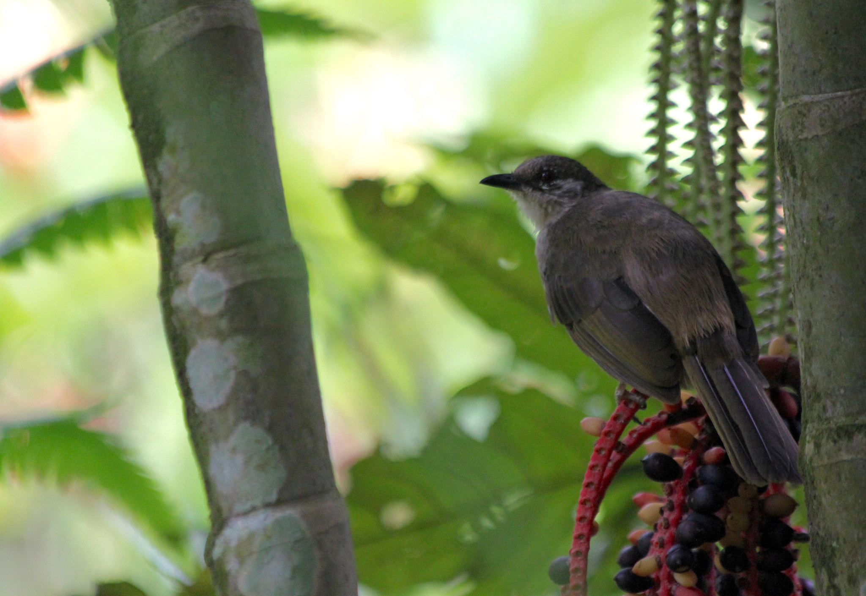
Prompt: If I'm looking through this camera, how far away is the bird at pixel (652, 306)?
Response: 59.4 cm

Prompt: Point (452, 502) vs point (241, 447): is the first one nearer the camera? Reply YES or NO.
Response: NO

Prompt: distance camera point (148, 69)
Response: 40.3 cm

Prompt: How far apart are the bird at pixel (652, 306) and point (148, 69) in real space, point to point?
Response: 26.3 cm

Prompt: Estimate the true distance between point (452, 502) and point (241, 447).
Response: 19.9 cm

